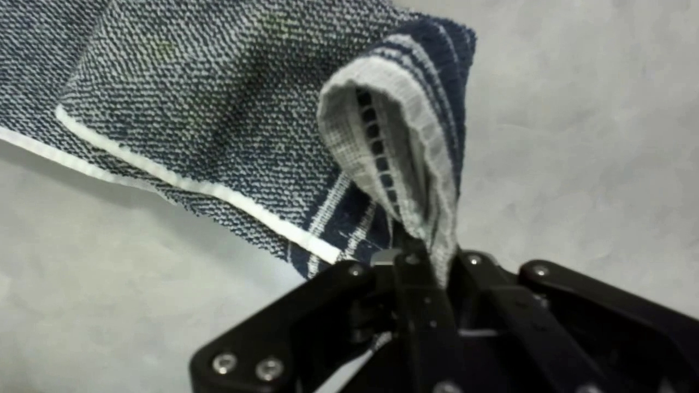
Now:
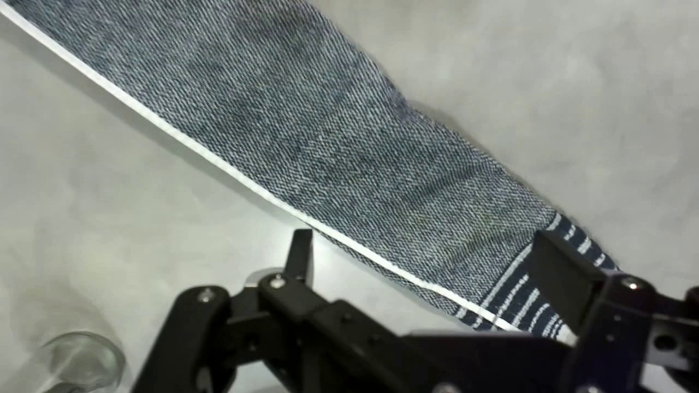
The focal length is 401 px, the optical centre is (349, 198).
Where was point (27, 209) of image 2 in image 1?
out of view
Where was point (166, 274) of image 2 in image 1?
[151, 347]
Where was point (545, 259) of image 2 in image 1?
on the gripper
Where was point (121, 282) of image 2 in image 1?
[98, 369]
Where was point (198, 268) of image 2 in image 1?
[188, 331]
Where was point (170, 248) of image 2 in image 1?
[148, 316]
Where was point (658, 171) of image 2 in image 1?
[685, 99]
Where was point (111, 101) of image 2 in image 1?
[25, 156]
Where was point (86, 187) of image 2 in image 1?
[22, 270]
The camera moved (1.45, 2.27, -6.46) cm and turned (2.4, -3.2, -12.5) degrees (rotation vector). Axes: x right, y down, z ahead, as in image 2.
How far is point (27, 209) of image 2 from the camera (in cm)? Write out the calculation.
Same point in image 1: out of view, so can't triangulate
Depth by eye ≈ 35.8 cm
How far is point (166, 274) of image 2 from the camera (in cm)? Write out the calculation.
Same point in image 1: (151, 347)
Lens distortion: small
Without the rotation = (151, 347) rotated by (-2.4, 3.2, 12.5) degrees = (147, 318)
Disparity in y = 318 - 274 = 44 px
Pixels from centre = 318 - 198 = 120 px
Depth = (focal length × move down - pixels from centre × move ahead) / disparity = (401 × 2.27 - 120 × (-6.46)) / 44 = (910.27 - (-775.2)) / 44 = 1685.47 / 44 = 38.3 cm
